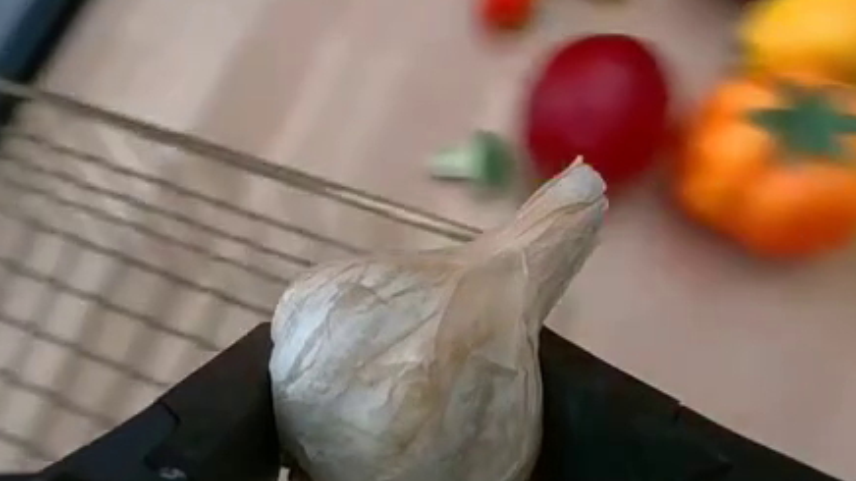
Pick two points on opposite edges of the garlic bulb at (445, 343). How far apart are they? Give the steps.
True size ≈ 3.9 cm
Edges: (280, 298), (539, 369)
Apparent size = √((539 - 280)² + (369 - 298)²) = 269 px
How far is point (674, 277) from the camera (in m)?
0.291
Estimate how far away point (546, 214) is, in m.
0.100
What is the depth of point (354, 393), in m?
0.084
